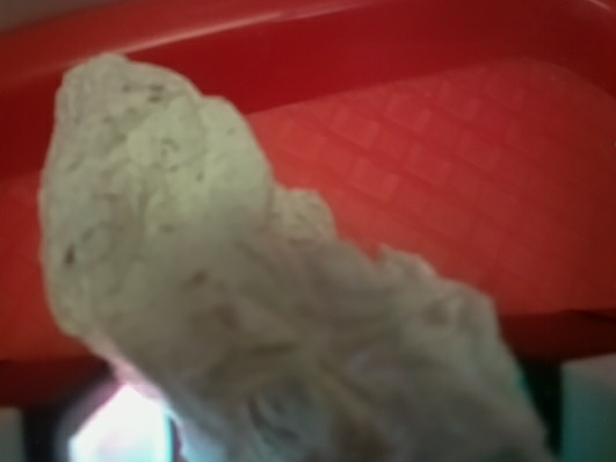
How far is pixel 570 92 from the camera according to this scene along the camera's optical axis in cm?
8.3

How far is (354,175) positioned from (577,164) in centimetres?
4.9

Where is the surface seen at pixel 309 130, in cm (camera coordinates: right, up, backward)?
(0.0, 1.9, -7.3)

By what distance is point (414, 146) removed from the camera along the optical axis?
0.075 meters

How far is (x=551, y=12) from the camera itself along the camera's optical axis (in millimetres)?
78

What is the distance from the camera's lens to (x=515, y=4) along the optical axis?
0.077m

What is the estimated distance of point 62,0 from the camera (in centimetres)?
6.2

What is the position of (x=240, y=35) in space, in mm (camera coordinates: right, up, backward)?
(-12, 35, -67)

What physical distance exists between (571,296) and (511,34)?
2.18 inches

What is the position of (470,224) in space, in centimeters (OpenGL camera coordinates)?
(3.1, 0.1, -7.4)

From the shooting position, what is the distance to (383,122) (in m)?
0.075

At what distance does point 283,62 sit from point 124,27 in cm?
2.9

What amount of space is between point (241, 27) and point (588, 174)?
0.076 metres

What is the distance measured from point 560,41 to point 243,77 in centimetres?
6.9

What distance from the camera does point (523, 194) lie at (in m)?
0.077

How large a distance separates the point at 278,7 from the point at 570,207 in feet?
0.226

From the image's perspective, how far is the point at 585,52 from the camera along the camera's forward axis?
8.2 centimetres

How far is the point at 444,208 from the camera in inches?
2.90
